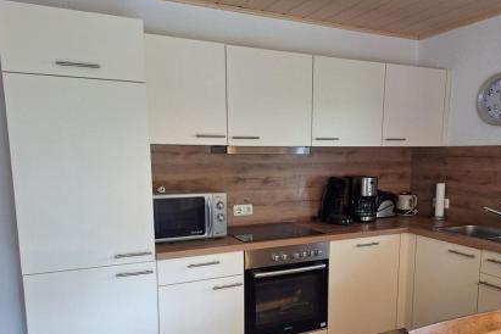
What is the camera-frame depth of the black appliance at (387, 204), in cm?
324.8
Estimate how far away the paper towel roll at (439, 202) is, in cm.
322.1
